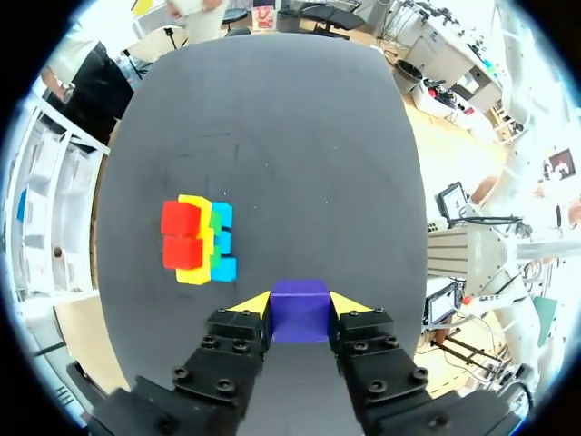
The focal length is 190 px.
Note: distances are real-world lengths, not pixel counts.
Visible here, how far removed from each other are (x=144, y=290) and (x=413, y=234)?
48.3 centimetres

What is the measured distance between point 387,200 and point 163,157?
1.310 ft

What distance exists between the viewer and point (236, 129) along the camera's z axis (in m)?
0.284

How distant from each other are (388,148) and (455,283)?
36.73 inches

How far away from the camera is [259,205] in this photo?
0.274m

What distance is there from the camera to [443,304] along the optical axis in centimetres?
71.2

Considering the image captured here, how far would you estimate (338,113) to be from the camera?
306 mm

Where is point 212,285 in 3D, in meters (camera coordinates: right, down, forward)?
(-0.129, 0.095, 0.254)

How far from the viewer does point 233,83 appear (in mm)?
296

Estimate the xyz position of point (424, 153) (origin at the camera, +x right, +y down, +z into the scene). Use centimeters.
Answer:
(96.1, -53.1, 117.3)

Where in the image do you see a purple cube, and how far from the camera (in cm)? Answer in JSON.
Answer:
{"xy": [299, 308], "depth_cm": 9.8}

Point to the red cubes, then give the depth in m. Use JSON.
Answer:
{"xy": [182, 236], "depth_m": 0.146}

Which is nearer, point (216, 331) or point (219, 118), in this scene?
point (216, 331)

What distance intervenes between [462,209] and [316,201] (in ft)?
3.381

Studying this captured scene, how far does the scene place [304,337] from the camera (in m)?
0.098

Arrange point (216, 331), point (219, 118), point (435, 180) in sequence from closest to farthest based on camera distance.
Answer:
1. point (216, 331)
2. point (219, 118)
3. point (435, 180)

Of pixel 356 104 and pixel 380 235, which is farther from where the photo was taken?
pixel 356 104

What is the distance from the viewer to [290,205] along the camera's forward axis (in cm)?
27.8

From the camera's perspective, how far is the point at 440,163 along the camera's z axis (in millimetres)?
1186
